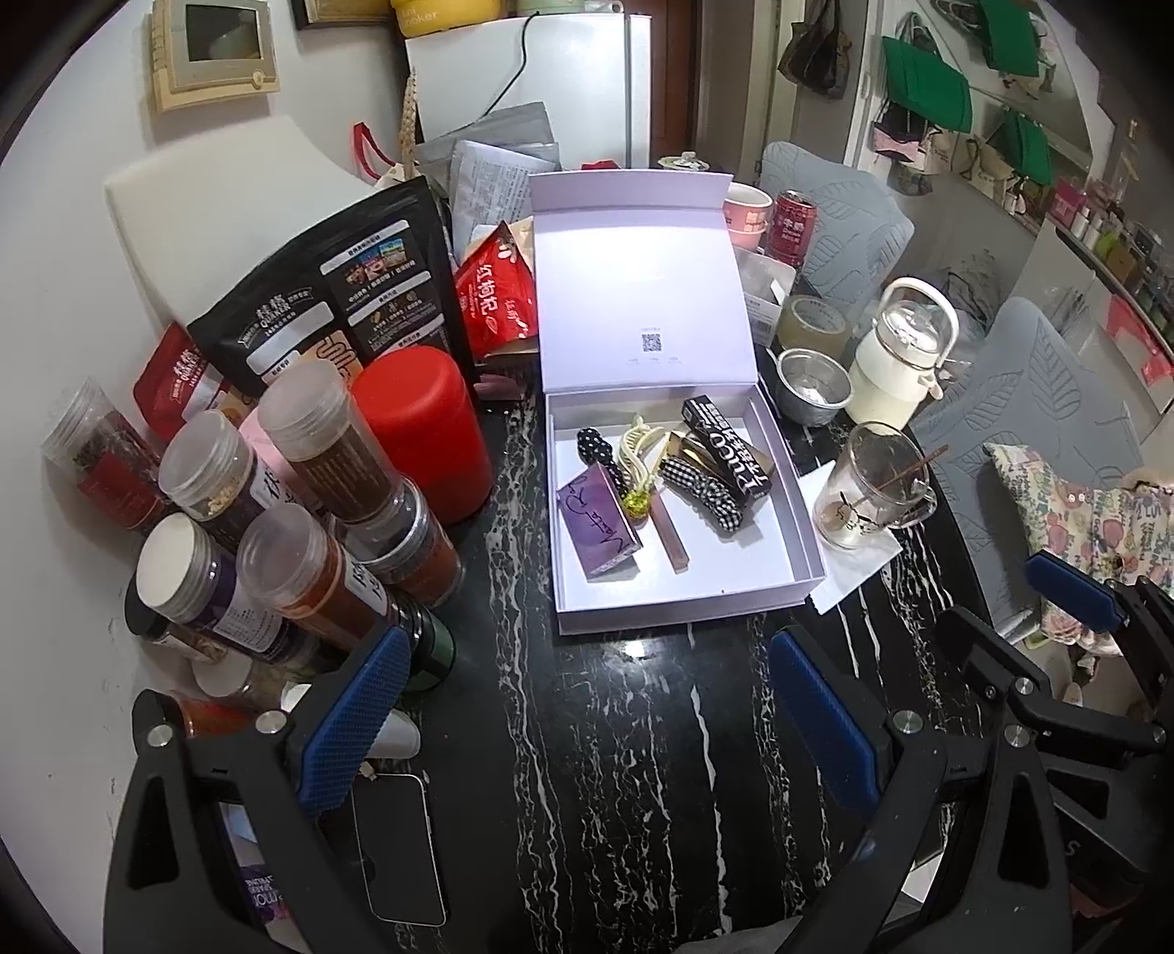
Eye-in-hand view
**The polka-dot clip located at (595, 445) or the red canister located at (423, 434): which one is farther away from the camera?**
the polka-dot clip

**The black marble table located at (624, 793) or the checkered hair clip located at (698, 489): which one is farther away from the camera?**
the checkered hair clip

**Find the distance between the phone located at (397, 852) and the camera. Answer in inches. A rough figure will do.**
approximately 10 inches

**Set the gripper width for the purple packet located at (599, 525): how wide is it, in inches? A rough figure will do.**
approximately 2 inches

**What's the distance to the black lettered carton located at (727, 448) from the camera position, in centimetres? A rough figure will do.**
approximately 39 centimetres

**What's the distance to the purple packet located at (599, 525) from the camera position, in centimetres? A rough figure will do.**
approximately 39 centimetres

